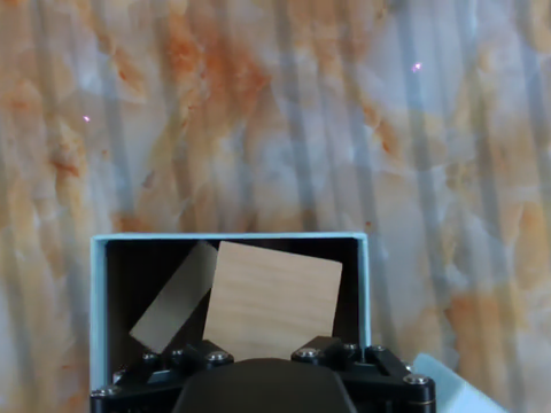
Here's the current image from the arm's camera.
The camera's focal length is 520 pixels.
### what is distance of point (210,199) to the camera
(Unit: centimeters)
34.1 centimeters, roughly.

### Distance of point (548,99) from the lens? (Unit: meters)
Roughly 0.349 meters.

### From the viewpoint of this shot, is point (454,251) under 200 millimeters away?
No.

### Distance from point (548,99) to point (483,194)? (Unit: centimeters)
Around 7.6 centimeters, point to point.

